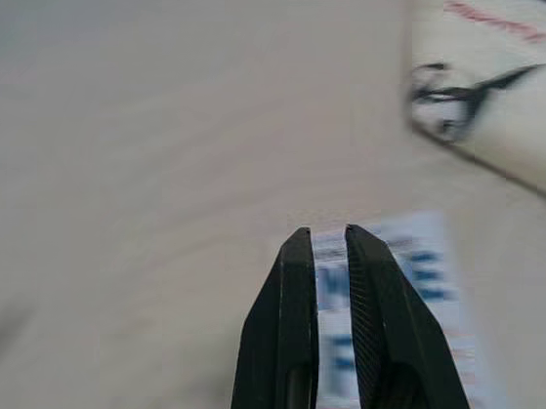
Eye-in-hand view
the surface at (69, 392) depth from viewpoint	10.9 inches
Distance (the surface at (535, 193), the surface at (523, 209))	1.1 inches
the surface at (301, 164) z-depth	16.2 inches
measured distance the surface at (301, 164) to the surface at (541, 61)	12.3 inches
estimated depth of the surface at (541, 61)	17.4 inches
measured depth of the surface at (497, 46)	18.2 inches
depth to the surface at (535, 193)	15.0 inches
